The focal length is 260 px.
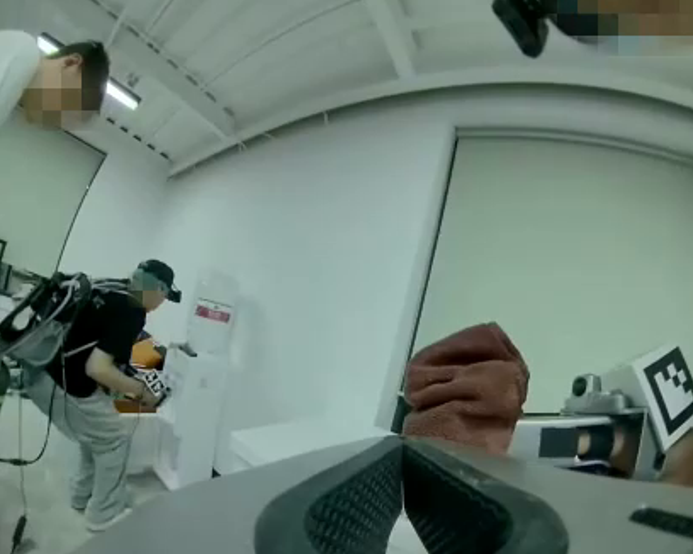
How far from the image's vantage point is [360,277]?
1291 mm

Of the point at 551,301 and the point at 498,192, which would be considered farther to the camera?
the point at 498,192

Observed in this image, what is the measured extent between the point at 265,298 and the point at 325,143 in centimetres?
124.7

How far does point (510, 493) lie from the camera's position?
0.150ft

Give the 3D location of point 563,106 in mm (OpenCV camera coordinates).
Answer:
(1199, -1083, 1066)

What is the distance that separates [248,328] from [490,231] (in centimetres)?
151.3

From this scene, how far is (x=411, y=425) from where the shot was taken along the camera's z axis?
5.35 inches

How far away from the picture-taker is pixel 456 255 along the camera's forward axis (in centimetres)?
123.4

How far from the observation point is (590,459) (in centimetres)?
8.9

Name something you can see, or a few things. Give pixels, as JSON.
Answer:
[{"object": "cloth", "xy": [467, 378]}]

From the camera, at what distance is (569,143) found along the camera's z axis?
1.118 meters

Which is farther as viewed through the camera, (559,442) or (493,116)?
(493,116)

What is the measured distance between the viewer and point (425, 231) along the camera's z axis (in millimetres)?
1244

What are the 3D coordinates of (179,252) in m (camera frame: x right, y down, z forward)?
(-1.784, -0.296, 2.617)

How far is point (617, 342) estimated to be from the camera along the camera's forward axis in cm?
68.5

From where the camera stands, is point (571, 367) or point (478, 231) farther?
point (478, 231)

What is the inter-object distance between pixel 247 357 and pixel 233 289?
0.429 m

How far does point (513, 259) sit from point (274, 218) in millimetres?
1578
